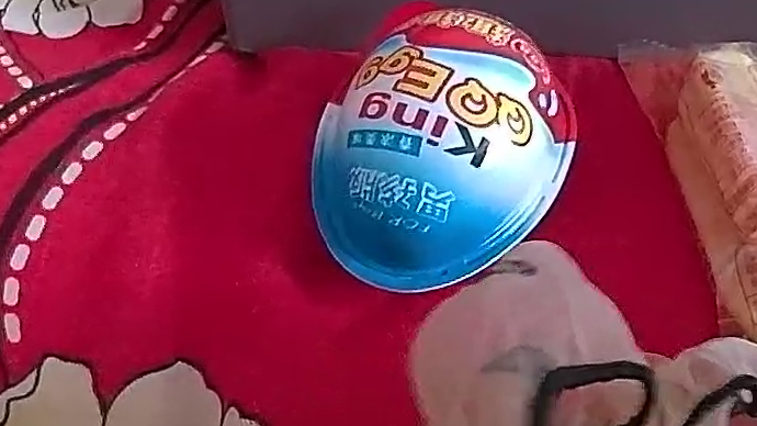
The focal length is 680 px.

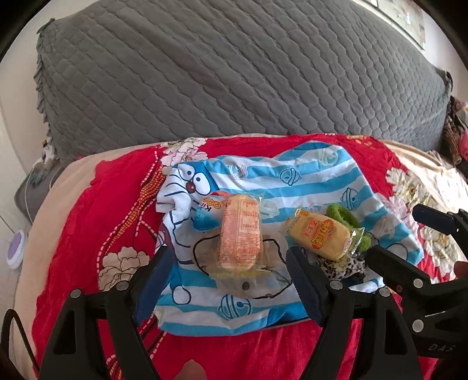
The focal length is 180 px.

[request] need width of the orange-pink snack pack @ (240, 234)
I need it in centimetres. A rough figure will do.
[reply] 4 cm
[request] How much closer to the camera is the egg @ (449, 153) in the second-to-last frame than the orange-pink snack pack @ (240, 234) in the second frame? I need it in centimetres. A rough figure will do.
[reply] 5 cm
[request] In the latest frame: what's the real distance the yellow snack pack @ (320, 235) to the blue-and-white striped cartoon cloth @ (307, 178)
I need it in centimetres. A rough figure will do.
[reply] 12 cm
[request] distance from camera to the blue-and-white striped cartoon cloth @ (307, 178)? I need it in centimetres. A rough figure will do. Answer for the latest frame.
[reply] 27 cm
